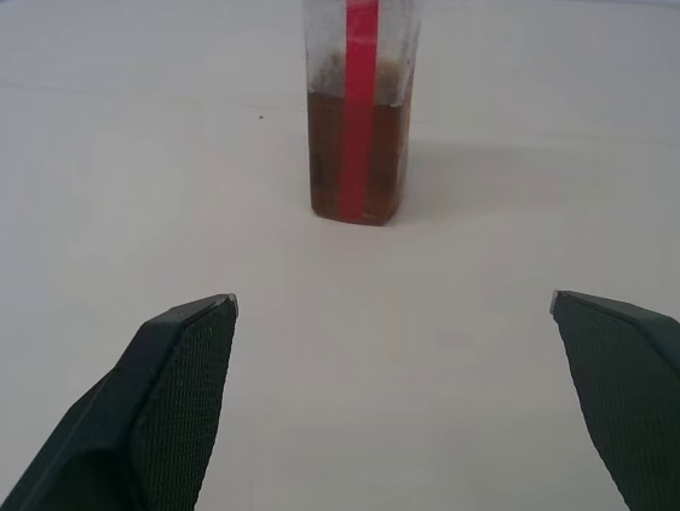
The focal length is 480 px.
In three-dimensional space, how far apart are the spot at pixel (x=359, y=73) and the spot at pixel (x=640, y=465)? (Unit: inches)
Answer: 6.4 inches
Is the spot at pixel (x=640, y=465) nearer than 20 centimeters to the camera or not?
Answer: yes
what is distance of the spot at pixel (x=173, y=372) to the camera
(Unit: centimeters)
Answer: 6.9 centimeters
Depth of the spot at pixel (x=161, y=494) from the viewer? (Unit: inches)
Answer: 2.5 inches
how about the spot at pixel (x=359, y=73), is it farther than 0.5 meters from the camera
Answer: no
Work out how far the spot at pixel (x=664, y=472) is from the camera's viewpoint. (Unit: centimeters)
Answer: 6.5 centimeters
